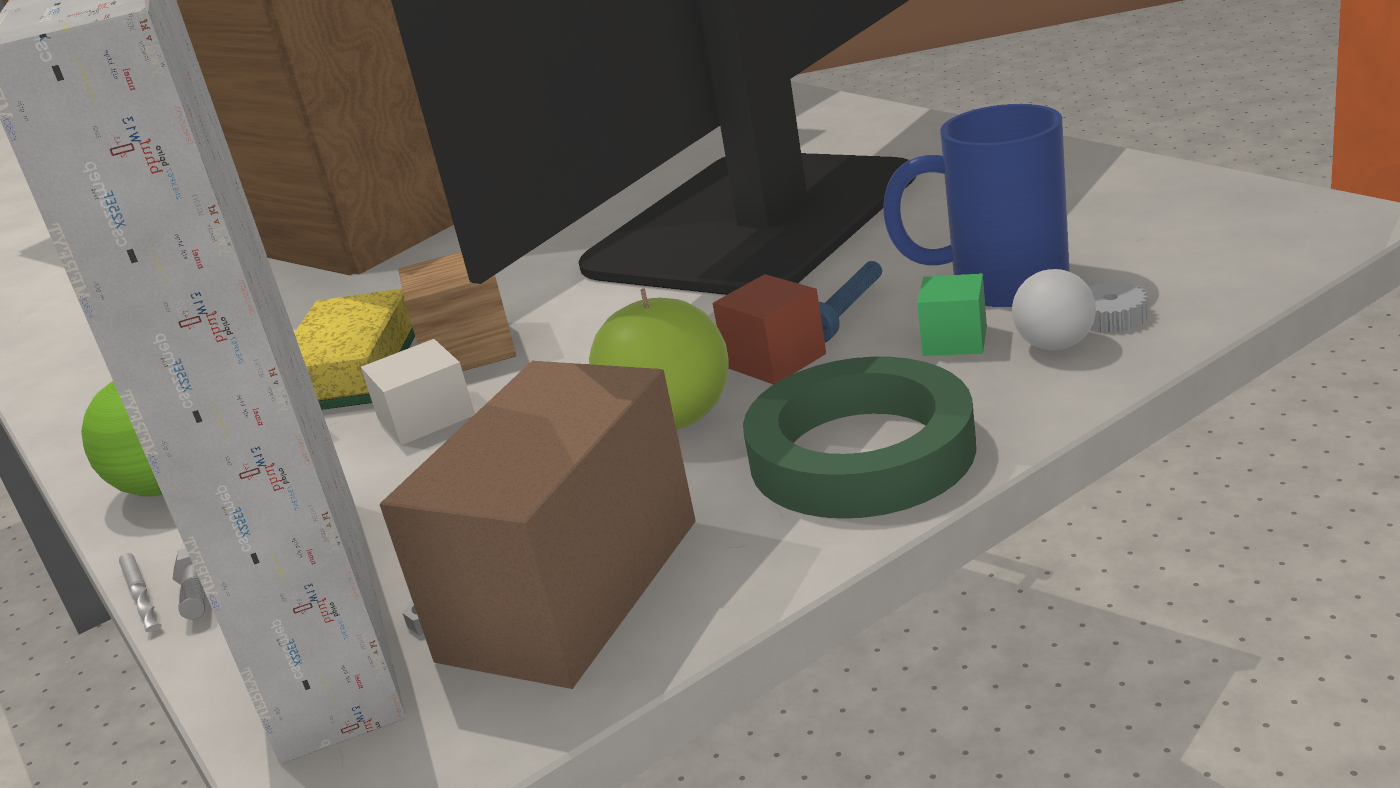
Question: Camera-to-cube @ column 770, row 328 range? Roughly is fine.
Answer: 72 cm

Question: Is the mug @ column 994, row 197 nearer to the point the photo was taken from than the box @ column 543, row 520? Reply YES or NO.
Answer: NO

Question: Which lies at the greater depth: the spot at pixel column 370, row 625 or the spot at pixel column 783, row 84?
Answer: the spot at pixel column 783, row 84

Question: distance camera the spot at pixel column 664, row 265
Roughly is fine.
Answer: 89 cm

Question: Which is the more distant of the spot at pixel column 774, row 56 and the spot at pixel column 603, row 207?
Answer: the spot at pixel column 603, row 207

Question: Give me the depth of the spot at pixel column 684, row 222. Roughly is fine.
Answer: 95 cm

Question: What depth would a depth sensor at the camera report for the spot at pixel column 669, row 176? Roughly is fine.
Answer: 107 cm

